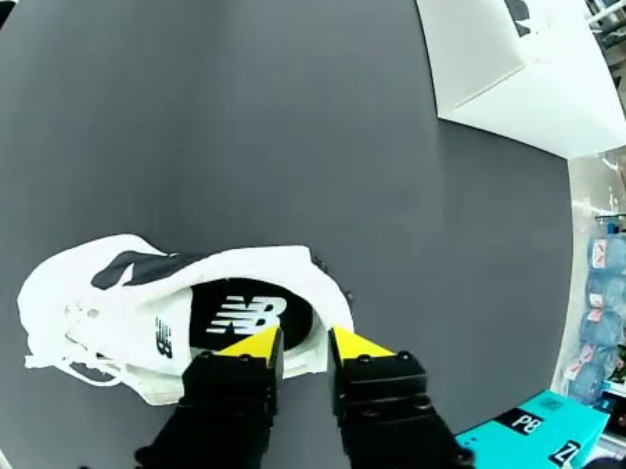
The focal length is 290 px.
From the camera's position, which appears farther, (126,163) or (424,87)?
(424,87)

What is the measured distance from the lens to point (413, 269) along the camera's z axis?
277 mm

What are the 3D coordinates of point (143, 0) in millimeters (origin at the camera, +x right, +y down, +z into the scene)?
(-205, -281, 220)

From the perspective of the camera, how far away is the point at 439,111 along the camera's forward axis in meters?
0.281

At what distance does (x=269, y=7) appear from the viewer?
0.250 m

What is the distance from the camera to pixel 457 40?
22.5 centimetres

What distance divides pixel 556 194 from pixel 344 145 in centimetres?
36.0

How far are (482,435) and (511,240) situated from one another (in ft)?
0.892

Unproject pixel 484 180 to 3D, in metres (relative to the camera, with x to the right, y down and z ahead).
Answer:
(0.204, -0.062, 0.299)

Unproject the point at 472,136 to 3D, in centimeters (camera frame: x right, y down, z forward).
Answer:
(19.3, -11.5, 29.7)

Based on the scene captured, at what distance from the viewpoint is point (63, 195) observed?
208mm

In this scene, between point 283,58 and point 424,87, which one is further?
point 424,87

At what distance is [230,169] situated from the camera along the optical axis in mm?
243

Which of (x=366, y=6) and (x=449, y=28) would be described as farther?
(x=366, y=6)

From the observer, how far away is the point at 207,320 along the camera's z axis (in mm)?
200

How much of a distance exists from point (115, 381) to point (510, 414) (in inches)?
20.62

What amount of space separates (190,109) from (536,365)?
58.3 cm

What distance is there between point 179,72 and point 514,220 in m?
0.424

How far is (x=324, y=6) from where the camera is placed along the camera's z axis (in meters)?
0.263

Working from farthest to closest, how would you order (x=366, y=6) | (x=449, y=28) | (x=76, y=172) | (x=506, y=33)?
(x=366, y=6) → (x=449, y=28) → (x=76, y=172) → (x=506, y=33)

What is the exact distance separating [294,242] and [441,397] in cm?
25.8

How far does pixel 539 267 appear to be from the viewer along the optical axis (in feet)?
1.058

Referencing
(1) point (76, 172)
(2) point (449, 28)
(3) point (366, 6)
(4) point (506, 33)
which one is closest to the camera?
(4) point (506, 33)
